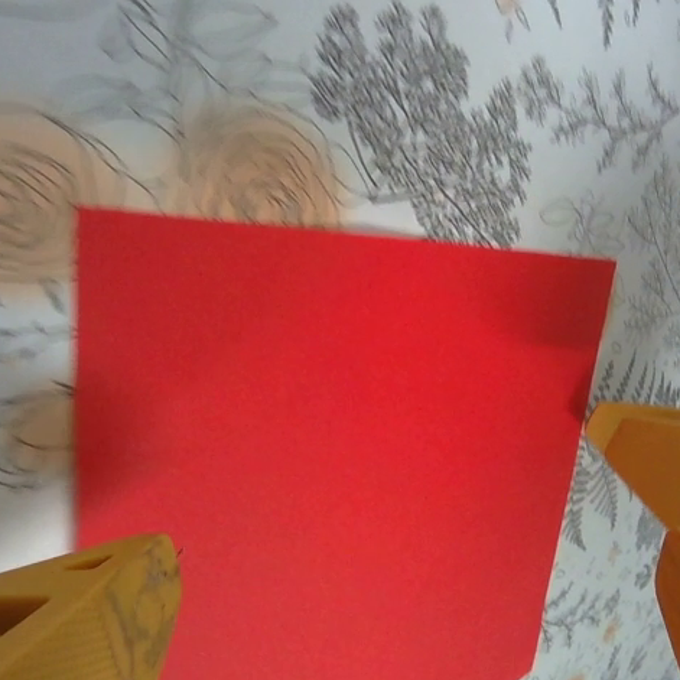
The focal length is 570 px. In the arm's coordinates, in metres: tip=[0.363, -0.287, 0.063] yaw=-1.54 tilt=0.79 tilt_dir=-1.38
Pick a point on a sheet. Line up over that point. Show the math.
Sheet: at (327, 449)
Spot straight below the gripper: (254, 452)
Offset right in the picture ≈ 0.020 m
Offset up in the picture ≈ -0.007 m
Picture right, in the arm's axes = (cos(yaw), sin(yaw)) = (cos(-1.54), sin(-1.54)) = (0.031, -1.000)
Picture up, in the arm's axes = (-sin(yaw), cos(yaw)) = (1.000, 0.031)
Move = offset right × picture right + offset up × picture up = 0.020 × (0.031, -1.000) + (-0.007) × (1.000, 0.031) = (-0.006, -0.020) m
Goal = tip + move = (0.363, -0.287) + (-0.006, -0.020) = (0.357, -0.307) m
Length of the move = √((-0.006)² + (-0.020)²) = 0.021 m
Already lined up (within 0.02 m)? 0.021 ≥ 0.02, so no
